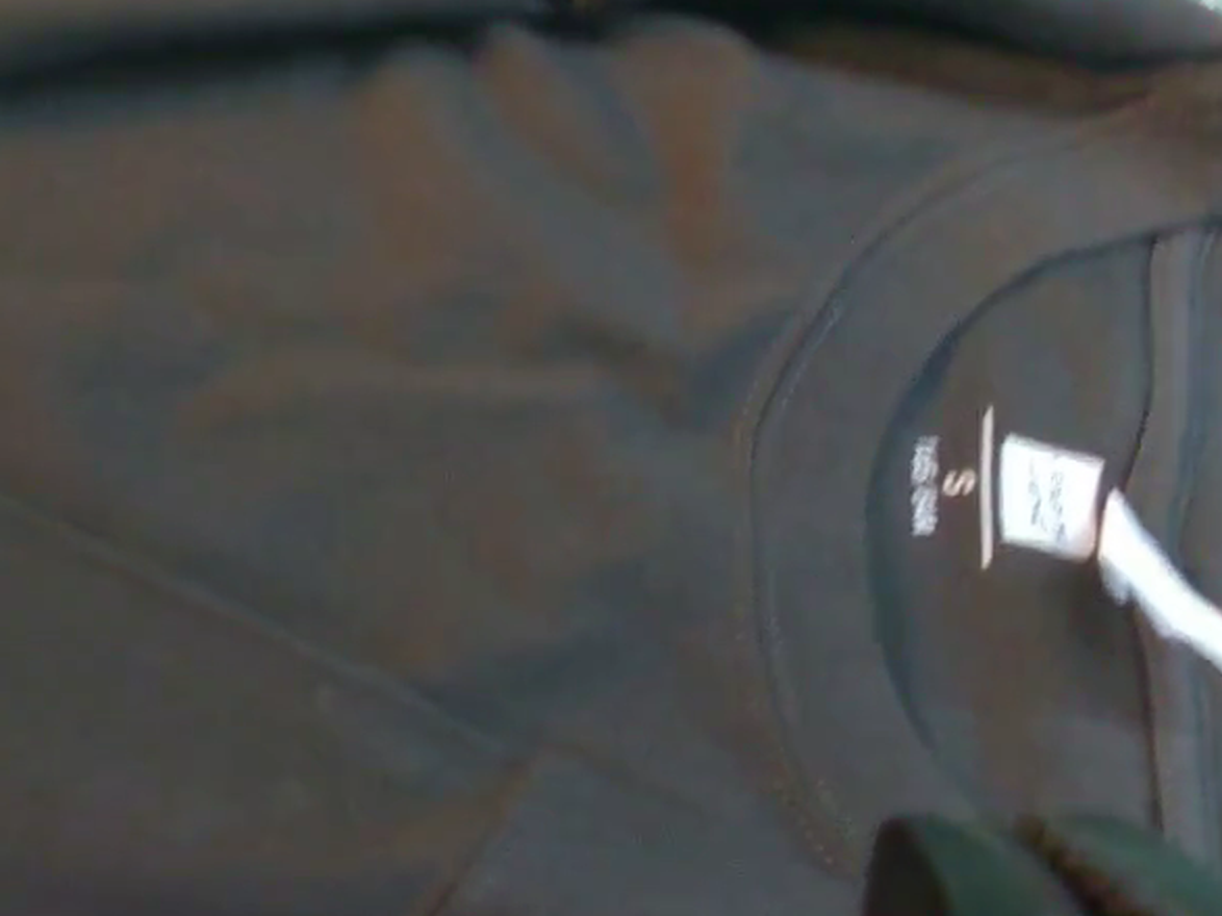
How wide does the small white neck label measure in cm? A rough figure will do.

2 cm wide.

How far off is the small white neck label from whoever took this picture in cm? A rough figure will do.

It's roughly 35 cm from the lens.

